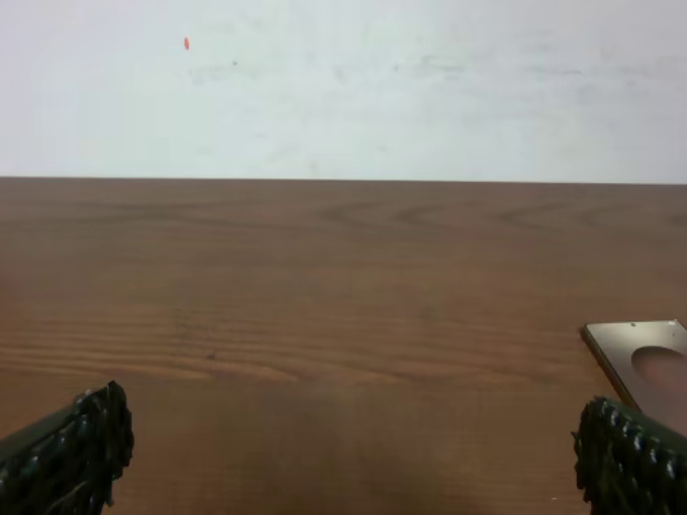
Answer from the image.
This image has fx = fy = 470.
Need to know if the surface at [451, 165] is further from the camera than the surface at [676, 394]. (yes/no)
yes
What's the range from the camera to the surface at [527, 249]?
Depth: 462 mm.
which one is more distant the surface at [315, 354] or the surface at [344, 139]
That's the surface at [344, 139].
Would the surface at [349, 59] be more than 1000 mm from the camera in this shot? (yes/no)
no
